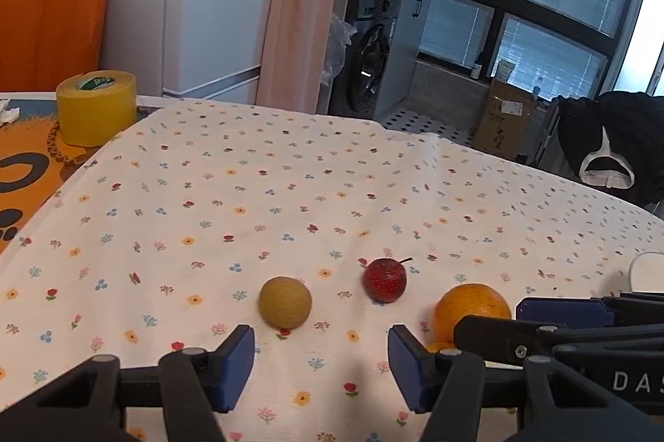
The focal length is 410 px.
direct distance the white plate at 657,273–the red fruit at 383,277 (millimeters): 260
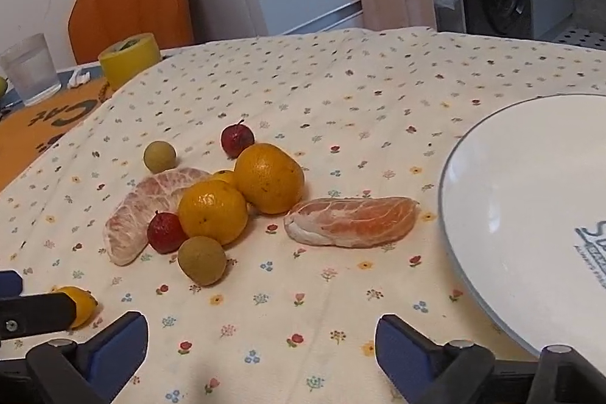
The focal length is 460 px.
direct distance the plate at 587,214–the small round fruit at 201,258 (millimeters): 214
